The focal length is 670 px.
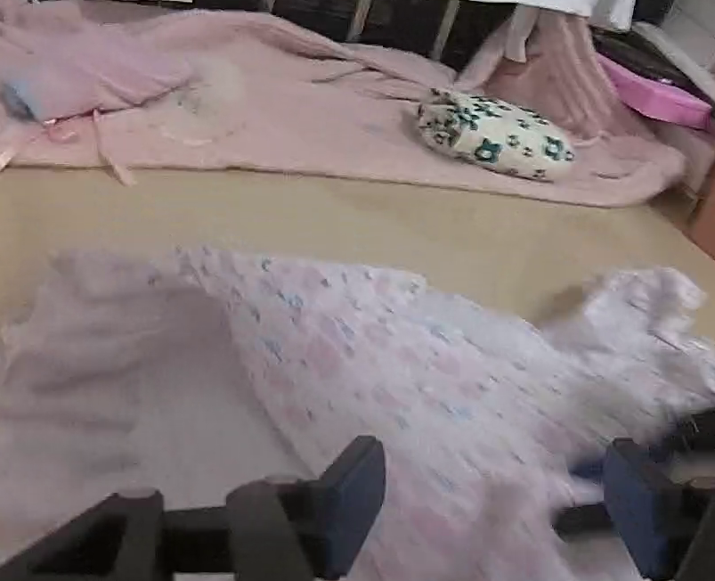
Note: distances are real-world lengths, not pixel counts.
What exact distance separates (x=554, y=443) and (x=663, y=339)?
166 millimetres

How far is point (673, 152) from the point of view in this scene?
774 millimetres

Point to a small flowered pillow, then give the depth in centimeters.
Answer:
(495,135), 66.3 centimeters

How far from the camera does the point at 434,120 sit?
2.285 ft

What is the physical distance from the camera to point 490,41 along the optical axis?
0.888 m

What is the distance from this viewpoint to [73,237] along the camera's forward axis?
17.14 inches

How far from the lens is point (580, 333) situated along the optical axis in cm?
45.6

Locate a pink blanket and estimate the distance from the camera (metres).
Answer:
(320,107), 0.696 metres

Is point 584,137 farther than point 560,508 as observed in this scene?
Yes

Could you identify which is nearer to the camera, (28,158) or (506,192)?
(28,158)

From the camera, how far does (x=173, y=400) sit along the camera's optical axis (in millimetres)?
332

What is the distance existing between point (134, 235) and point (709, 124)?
0.749 meters

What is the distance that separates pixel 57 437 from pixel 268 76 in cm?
51.6

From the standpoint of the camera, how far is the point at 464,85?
88.7 centimetres

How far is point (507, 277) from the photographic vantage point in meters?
0.533

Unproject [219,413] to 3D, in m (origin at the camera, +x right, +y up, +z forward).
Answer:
(-0.073, -0.062, 0.336)

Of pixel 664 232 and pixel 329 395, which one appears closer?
pixel 329 395

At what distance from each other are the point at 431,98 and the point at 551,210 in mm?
187

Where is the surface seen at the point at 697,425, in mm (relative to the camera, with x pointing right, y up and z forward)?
(172, -70, 303)
